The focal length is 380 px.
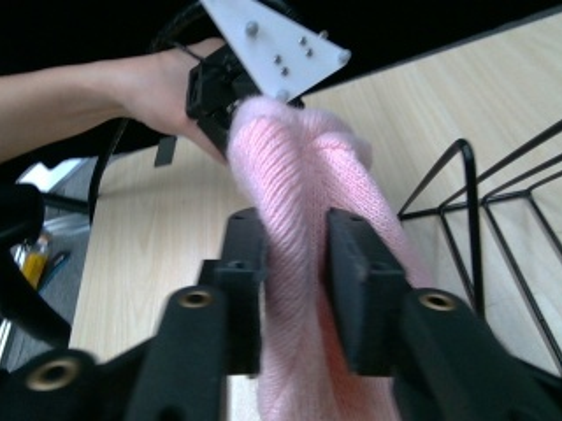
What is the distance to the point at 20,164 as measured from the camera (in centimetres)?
132.4

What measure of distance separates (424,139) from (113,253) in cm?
31.2

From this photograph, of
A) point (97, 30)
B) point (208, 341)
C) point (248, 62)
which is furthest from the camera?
point (97, 30)

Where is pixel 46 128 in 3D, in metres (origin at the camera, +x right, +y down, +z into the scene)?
(-0.202, -0.071, 0.315)

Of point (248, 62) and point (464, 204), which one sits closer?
point (248, 62)

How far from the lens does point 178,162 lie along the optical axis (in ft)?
1.371

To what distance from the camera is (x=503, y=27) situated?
3.809 feet

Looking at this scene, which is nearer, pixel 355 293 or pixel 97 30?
pixel 355 293

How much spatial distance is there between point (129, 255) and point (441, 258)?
0.273 metres

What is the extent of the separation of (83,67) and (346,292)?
0.968ft

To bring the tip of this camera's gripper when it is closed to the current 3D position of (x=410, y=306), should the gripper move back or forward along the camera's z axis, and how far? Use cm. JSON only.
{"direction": "back", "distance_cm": 4.3}

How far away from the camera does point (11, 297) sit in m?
0.455

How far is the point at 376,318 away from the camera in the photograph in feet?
0.249

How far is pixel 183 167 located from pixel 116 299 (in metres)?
0.154

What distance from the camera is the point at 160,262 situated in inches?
13.62

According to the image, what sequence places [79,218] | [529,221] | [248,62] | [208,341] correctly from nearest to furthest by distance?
[208,341] → [248,62] → [529,221] → [79,218]

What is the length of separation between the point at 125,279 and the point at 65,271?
1082mm

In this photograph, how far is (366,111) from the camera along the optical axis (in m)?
0.391

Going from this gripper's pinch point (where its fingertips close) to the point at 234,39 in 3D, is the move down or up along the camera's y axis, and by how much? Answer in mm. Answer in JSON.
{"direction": "up", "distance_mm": 94}

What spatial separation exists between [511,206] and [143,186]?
343 mm

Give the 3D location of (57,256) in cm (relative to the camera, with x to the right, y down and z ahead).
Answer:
(-78.4, 16.3, 128.2)

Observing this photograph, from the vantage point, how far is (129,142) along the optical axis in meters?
1.296

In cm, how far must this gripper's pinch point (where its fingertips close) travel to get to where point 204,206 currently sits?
27.0

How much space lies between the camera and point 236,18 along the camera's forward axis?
0.190m

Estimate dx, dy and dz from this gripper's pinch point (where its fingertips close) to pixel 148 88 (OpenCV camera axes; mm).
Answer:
(-99, -96, 161)

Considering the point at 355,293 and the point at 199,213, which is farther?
the point at 199,213

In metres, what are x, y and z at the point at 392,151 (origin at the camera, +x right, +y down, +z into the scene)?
(0.100, -0.053, 0.351)
